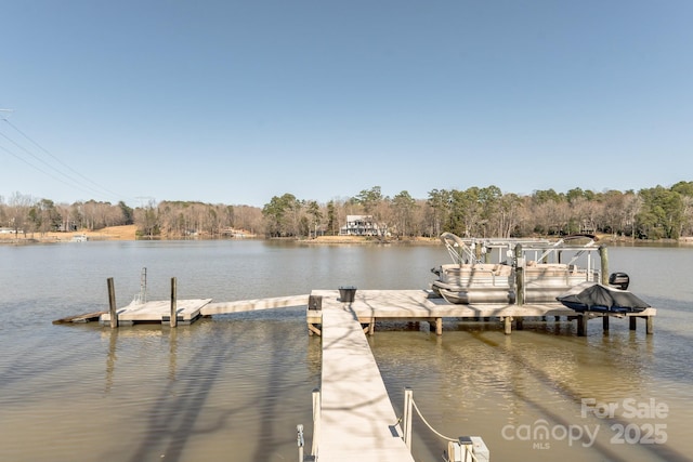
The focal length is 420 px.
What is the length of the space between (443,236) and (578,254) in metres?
6.24

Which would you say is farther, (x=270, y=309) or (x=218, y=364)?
(x=270, y=309)

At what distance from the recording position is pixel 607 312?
13969mm

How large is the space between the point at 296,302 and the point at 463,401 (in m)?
9.08

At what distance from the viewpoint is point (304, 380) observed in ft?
36.7

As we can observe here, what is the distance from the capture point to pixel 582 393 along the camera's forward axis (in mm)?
10391

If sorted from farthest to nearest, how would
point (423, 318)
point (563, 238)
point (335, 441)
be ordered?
point (563, 238), point (423, 318), point (335, 441)

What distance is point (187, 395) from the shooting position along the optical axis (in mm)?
10180

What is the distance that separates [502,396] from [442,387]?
1.45 meters

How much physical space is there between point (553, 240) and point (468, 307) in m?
8.04

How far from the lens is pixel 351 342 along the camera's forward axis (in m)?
11.4

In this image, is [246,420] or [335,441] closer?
[335,441]

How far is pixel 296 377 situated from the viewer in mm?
11445

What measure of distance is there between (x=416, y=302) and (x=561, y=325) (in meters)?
6.41

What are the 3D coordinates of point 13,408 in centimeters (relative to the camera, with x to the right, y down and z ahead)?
(-750, 400, 942)

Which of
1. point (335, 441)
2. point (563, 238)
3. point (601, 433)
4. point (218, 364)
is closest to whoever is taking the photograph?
point (335, 441)

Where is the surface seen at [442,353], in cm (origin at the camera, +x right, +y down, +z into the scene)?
(319, 408, 1394)

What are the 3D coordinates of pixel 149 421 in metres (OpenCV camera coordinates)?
(-4.14, 4.01, 8.80)

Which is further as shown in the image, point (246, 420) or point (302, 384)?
point (302, 384)

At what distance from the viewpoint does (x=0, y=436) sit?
8156mm

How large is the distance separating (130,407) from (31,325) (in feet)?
38.4

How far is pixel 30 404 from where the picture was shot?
31.6 feet

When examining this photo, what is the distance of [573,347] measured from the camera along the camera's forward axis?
573 inches
